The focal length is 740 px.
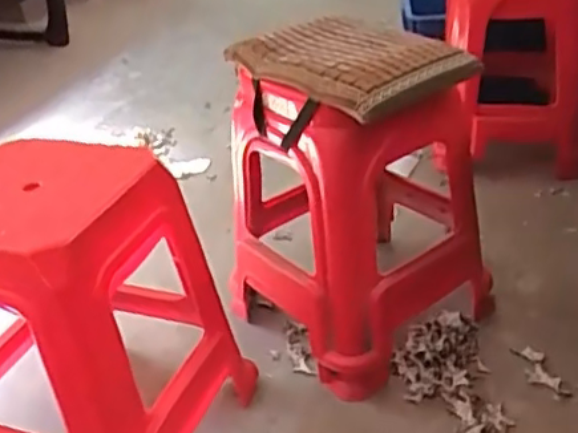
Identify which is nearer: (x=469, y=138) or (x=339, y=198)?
(x=339, y=198)

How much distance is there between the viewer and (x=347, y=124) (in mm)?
1127

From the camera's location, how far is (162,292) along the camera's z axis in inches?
52.07

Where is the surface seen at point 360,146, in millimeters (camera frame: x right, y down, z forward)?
(113, -110, 1160)

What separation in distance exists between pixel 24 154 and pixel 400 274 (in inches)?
24.67

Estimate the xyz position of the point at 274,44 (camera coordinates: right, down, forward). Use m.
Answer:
(-0.024, -0.287, 1.232)

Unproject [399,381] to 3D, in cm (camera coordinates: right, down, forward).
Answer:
(19.4, 29.0, 129.4)

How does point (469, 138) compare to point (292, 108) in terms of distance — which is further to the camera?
point (469, 138)

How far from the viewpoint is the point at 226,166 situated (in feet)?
6.575

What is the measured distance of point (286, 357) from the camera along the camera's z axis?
1387 millimetres

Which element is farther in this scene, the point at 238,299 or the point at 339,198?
the point at 238,299

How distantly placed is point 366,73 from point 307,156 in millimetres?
163

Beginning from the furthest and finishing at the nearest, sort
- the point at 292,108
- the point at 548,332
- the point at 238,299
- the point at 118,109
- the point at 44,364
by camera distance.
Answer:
the point at 118,109
the point at 238,299
the point at 548,332
the point at 292,108
the point at 44,364

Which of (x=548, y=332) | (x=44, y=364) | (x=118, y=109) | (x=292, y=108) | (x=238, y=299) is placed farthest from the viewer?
(x=118, y=109)

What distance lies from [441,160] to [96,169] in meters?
1.090

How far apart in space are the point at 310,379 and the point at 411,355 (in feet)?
0.609

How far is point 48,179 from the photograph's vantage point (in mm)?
1084

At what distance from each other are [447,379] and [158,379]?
1.731 feet

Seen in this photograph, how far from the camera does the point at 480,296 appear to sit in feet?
4.672

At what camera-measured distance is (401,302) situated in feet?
4.206

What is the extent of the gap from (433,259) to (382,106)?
1.104 feet

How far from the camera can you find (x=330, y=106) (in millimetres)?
1108

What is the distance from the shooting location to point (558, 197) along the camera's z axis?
5.724ft
